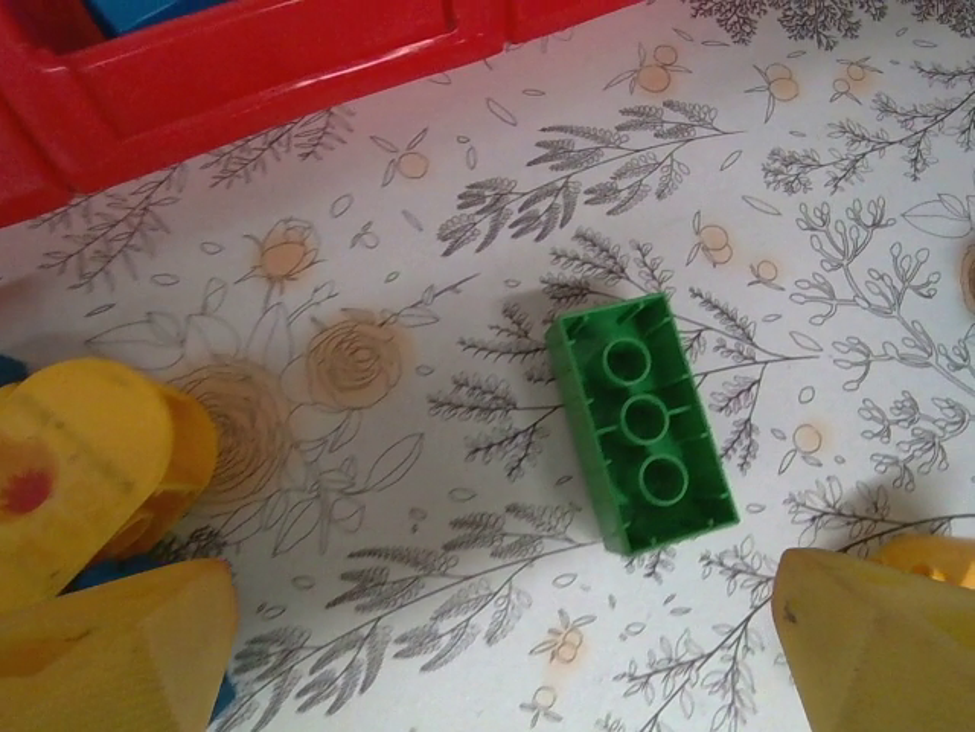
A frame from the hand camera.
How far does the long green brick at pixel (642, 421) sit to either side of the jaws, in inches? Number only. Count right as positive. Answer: +1.5
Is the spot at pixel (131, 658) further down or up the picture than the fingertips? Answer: down
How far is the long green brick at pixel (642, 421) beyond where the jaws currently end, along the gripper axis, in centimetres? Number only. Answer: 6.7
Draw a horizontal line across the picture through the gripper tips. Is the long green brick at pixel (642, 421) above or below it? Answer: above
